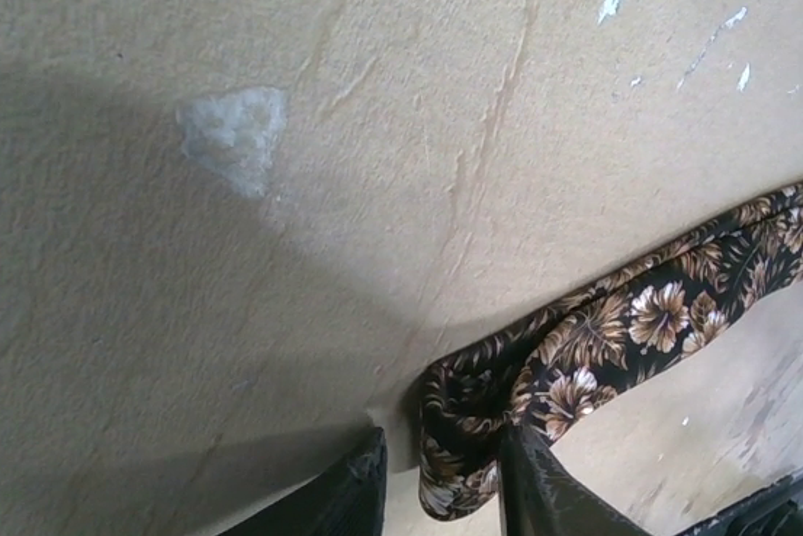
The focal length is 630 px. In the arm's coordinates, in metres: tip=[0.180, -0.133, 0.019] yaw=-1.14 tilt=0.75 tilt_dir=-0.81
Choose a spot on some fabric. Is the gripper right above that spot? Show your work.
Fabric: at (612, 334)
Going straight down, the gripper lands at: (454, 439)
Gap right in the picture ≈ 0.060 m
Gap up in the picture ≈ 0.002 m
Picture right, in the arm's axes = (cos(yaw), sin(yaw)) = (cos(-1.14), sin(-1.14)) = (0.418, -0.909)
Picture up, in the arm's axes = (-sin(yaw), cos(yaw)) = (0.909, 0.418)
Move = gap right · picture right + gap up · picture up = 0.060 · (0.418, -0.909) + 0.002 · (0.909, 0.418) = (0.027, -0.054) m
New position = tip + move = (0.180, -0.133) + (0.027, -0.054) = (0.207, -0.187) m
Distance to move = √(0.027² + (-0.054)²) = 0.060 m
Lined up (within 0.02 m)? 0.060 ≥ 0.02, so no
